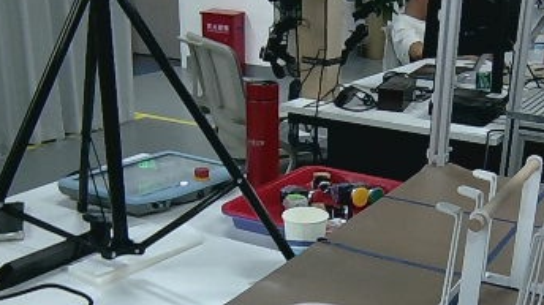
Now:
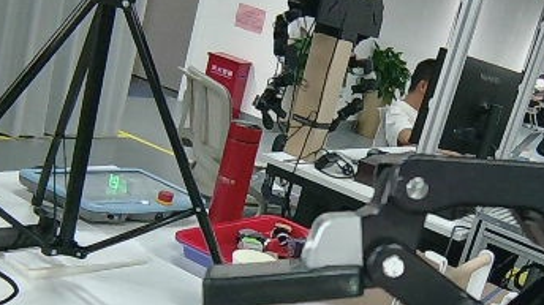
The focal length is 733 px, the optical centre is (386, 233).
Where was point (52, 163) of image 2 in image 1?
[87, 167]
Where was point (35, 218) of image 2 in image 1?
[86, 225]
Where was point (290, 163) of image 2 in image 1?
[310, 107]
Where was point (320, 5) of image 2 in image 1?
out of view
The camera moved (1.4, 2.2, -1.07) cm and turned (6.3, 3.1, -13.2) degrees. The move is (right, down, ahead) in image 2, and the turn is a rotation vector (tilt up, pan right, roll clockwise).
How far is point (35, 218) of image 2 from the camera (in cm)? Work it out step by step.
In image 1: (86, 225)
Lens distortion: small
With the camera's turn undone = (86, 225) rotated by (-6.3, -3.1, 13.2) degrees = (40, 231)
Parallax in y = 231 - 218 = 13 px
Pixels from centre = 231 - 233 = -2 px
Depth = (focal length × move down - pixels from centre × move ahead) / parallax = (733 × 2.2 - (-2) × (-1.07)) / 13 = (1612.6 - 2.14) / 13 = 1610.46 / 13 = 123.9 cm
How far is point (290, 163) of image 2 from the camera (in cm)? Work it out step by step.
In image 1: (310, 107)
Lens distortion: small
With the camera's turn undone = (310, 107) rotated by (-6.3, -3.1, 13.2) degrees = (293, 169)
Parallax in y = 169 - 163 = 6 px, too small to triangulate
Estimated depth ≈ 225.1 cm
